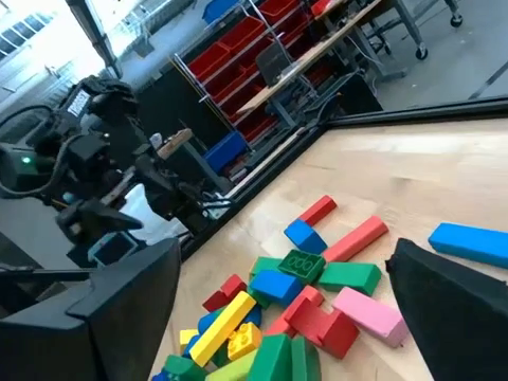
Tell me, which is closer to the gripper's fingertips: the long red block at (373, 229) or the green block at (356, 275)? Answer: the green block
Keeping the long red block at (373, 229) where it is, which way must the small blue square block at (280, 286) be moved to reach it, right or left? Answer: right
